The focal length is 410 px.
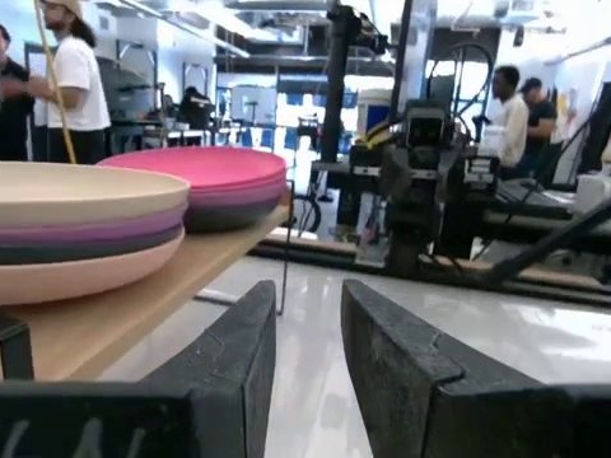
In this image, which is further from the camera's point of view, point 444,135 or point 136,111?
point 136,111

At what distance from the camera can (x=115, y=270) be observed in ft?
0.674

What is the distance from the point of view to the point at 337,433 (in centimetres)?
36.5

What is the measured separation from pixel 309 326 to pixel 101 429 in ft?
1.688

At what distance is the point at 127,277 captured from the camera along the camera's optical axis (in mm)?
217

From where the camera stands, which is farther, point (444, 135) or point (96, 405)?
point (444, 135)

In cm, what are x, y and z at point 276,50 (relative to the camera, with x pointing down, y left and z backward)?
(-201.3, 33.3, -463.7)

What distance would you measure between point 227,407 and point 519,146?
12.436ft

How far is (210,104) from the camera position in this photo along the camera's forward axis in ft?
14.986

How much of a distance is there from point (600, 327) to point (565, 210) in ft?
1.563

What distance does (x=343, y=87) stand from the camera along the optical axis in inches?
43.57

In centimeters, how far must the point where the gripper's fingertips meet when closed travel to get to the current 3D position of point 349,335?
1.8

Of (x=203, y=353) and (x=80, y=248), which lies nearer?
(x=203, y=353)

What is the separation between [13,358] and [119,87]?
4241mm

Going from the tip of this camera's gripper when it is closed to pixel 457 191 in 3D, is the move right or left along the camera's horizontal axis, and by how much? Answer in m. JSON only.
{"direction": "right", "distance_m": 0.197}

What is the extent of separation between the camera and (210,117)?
180.46 inches

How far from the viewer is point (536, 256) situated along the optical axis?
0.688 m

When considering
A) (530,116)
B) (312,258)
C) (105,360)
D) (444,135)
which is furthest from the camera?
(530,116)

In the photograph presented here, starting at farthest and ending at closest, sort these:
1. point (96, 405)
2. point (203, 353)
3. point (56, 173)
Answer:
point (56, 173)
point (203, 353)
point (96, 405)

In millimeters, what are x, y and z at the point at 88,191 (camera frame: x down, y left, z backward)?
(-31, 178, -322)

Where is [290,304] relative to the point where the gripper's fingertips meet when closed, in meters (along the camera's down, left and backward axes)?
(0.088, 0.023, -0.479)

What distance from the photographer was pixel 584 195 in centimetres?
108.2

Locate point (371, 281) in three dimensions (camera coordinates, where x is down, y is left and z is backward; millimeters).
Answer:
(87, -106, -692)

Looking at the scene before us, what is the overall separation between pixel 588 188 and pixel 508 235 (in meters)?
0.266

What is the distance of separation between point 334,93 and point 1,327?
3.485ft

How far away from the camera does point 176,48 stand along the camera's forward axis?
4.597 metres

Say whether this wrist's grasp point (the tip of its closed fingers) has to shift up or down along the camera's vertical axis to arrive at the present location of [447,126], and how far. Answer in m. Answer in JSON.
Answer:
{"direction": "up", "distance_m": 0.161}
